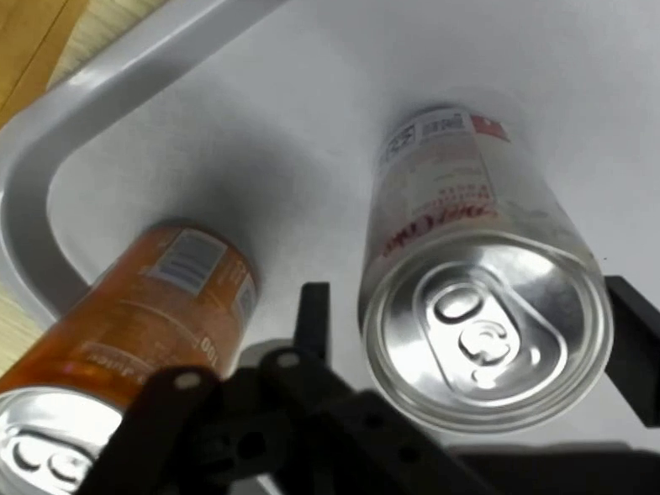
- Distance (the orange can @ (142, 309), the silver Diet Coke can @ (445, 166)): 3.9 inches
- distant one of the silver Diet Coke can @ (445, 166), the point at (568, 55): the point at (568, 55)
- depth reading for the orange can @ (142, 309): 7.3 inches
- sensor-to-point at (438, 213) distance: 5.5 inches
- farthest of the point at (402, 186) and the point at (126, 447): the point at (402, 186)
